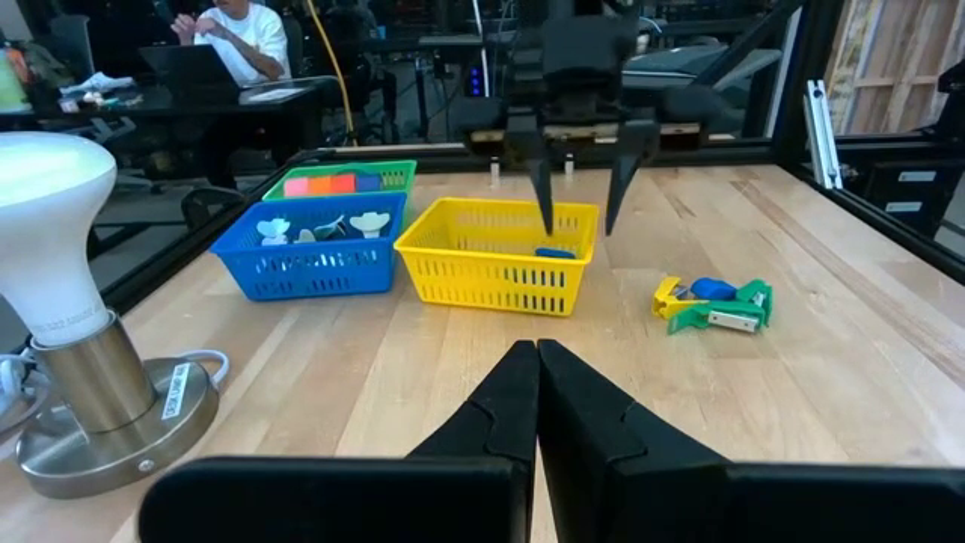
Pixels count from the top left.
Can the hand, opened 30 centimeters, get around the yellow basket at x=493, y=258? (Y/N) Y
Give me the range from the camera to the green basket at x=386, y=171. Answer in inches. 23.1 inches
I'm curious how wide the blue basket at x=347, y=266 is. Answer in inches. 5.6 inches
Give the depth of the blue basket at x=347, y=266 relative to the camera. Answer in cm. 40.8 centimeters
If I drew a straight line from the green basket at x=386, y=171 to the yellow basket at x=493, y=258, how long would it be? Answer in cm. 28.3 centimeters
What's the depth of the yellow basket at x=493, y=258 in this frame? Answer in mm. 358 millimeters
